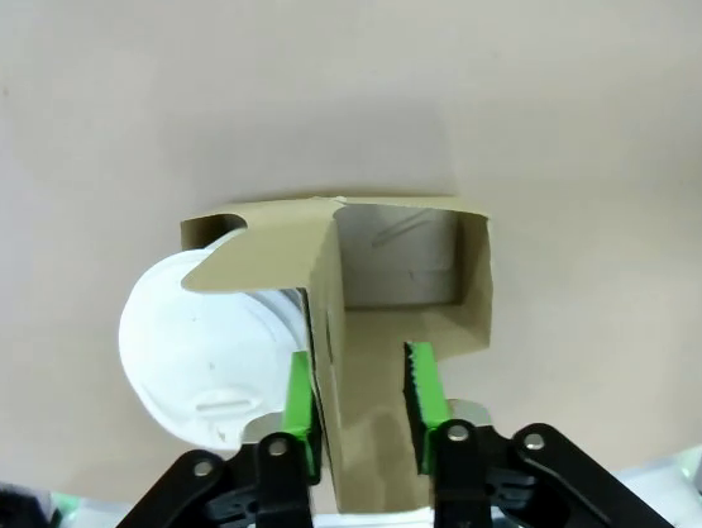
Of pixel 283,526 and pixel 548,336, the one nearer the lens is pixel 283,526.
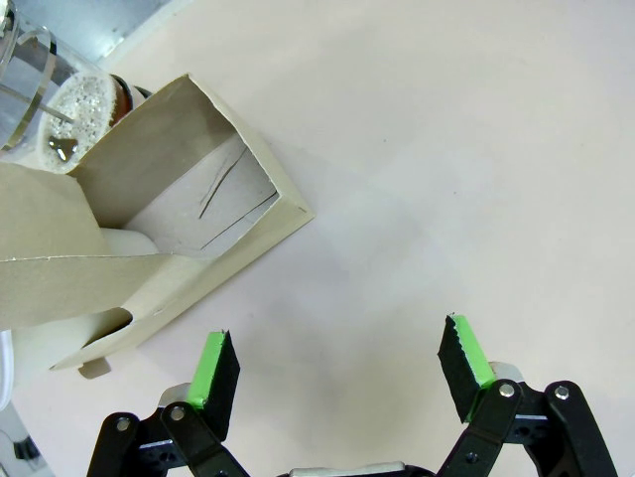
Of pixel 488,141 and pixel 182,117, the one nearer the lens is pixel 182,117.
